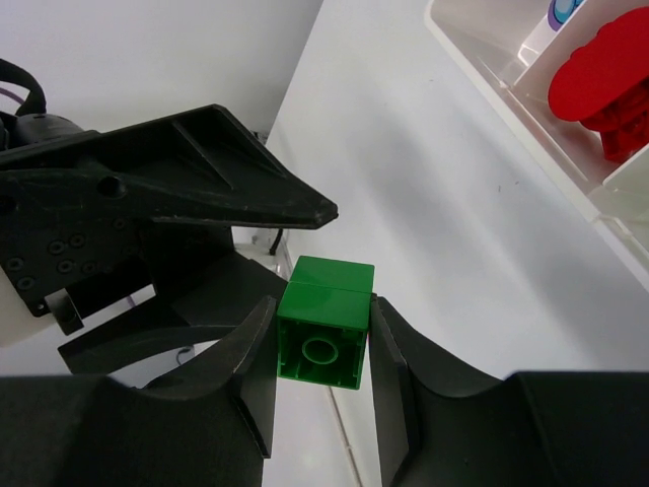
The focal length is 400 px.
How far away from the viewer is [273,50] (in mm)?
753

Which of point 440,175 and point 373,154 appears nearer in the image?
point 440,175

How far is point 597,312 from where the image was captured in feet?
0.85

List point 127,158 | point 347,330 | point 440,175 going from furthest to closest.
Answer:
point 440,175 > point 127,158 > point 347,330

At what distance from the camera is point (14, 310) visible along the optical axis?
0.17m

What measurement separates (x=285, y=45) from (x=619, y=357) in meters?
0.73

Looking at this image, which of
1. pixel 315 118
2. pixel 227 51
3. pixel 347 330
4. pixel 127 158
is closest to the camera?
pixel 347 330

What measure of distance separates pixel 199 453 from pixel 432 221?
0.36 meters

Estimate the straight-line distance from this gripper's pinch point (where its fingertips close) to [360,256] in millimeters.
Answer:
344

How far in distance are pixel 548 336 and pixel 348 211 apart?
29.4cm

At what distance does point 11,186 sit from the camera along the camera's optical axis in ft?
0.42

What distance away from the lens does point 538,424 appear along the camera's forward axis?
3.6cm

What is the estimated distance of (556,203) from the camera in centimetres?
28.7

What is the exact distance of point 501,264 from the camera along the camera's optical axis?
0.32 m

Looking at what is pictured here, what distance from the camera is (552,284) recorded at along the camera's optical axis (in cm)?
28.5

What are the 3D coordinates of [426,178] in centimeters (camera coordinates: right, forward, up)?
(9.5, 40.3, 7.1)

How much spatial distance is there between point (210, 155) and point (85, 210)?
0.05 meters

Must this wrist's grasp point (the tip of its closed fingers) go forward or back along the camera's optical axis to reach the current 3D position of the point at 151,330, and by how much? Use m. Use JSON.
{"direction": "forward", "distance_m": 0.036}

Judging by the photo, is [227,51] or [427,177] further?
[227,51]

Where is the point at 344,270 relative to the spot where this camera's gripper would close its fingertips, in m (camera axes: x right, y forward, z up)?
(0.008, 0.010, 0.013)

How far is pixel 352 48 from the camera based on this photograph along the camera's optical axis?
54.1 centimetres

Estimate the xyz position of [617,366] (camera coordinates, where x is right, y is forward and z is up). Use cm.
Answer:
(17.9, 24.7, -7.4)

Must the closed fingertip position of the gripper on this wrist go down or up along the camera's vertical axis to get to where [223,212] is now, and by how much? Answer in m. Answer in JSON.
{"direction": "up", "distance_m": 0.035}

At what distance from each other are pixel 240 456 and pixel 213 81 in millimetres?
811

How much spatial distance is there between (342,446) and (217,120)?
0.43m

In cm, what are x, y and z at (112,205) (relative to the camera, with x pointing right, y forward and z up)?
(-8.0, 14.4, 1.6)

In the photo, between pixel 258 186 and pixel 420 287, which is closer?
pixel 258 186
